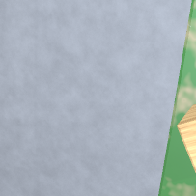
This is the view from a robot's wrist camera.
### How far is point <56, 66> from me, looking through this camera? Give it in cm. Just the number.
135.9

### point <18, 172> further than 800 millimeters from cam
Yep

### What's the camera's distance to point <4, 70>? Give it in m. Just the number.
1.453

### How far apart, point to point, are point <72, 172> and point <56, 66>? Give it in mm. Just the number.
369

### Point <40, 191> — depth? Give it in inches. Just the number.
61.2

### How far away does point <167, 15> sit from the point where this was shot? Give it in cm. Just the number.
115.1

